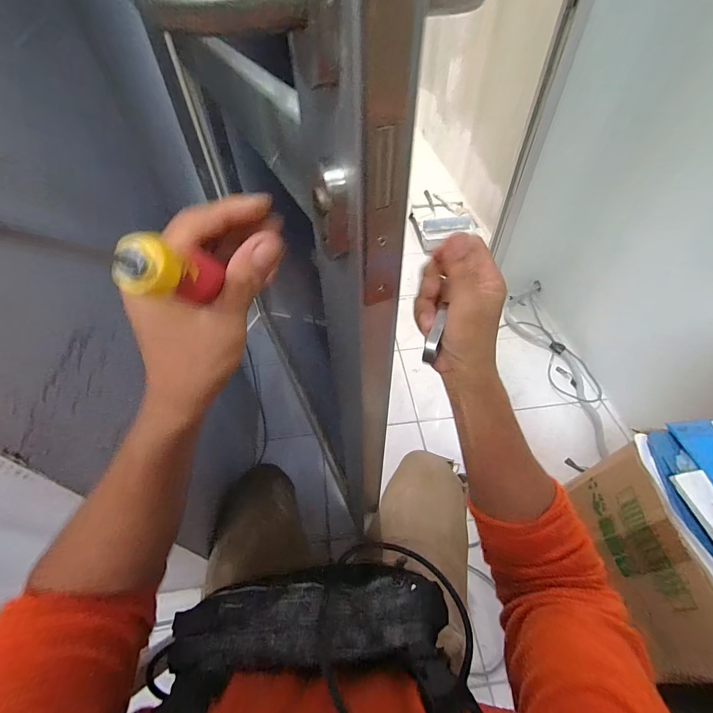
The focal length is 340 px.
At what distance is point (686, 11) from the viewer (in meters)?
0.82

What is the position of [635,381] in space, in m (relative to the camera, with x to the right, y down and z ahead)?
(0.779, 0.069, 0.947)

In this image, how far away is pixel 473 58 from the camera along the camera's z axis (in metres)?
1.75

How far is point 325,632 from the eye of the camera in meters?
0.28

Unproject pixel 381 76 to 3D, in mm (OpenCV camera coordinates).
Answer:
(11, -123, 149)

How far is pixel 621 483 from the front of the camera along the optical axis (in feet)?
1.65

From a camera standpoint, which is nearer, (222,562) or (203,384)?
(203,384)

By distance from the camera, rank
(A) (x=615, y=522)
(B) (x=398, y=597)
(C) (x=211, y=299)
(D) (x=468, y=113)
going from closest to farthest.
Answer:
1. (C) (x=211, y=299)
2. (B) (x=398, y=597)
3. (A) (x=615, y=522)
4. (D) (x=468, y=113)

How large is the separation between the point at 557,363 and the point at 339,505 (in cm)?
86.8

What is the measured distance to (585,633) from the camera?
26.1cm

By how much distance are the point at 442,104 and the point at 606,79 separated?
1359mm

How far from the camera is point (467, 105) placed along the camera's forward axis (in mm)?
1847

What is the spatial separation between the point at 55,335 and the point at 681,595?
2.502 feet

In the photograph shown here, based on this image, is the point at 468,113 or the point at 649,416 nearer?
the point at 649,416

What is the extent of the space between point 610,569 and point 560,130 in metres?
1.28

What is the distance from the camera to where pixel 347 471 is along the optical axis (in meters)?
0.93

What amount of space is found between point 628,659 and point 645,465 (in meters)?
0.32

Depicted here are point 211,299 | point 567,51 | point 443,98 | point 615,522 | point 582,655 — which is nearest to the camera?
point 211,299

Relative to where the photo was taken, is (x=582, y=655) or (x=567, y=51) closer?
(x=582, y=655)

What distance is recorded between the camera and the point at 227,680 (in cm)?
23.7

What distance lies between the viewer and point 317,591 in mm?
310

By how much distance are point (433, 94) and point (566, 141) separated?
5.086 ft

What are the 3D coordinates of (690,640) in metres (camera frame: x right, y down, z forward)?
(0.402, 0.342, 0.407)
